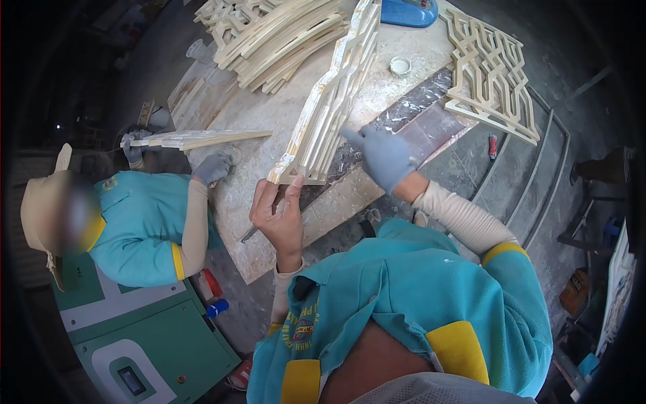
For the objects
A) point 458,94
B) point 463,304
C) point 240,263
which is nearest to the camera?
point 463,304

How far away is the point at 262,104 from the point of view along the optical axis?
0.610 m

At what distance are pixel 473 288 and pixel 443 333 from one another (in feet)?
0.279

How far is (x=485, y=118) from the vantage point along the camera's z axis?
0.395 metres

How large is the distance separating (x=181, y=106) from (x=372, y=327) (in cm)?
108.4

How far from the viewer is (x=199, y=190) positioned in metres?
0.488

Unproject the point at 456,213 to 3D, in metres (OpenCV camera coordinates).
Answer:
(0.210, 0.012, 0.289)

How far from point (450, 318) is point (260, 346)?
0.240m

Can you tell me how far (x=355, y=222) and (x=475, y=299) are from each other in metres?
1.230

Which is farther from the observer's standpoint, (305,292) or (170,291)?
(170,291)

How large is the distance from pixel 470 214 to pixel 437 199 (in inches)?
2.62

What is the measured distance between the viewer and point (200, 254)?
0.489 m

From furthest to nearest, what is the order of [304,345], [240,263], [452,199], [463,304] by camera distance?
1. [240,263]
2. [452,199]
3. [304,345]
4. [463,304]

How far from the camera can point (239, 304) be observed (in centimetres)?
174.0

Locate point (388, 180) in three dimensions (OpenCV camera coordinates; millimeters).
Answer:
(99, -40, 321)

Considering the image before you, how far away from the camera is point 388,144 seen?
308 millimetres

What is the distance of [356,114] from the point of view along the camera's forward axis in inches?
20.68

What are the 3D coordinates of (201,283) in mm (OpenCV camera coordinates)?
(-1276, 789, 1708)

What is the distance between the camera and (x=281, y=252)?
300mm

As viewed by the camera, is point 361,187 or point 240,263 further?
point 240,263

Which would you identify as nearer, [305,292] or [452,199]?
[305,292]

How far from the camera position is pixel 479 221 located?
10.62 inches

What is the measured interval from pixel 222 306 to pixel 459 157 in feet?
7.990
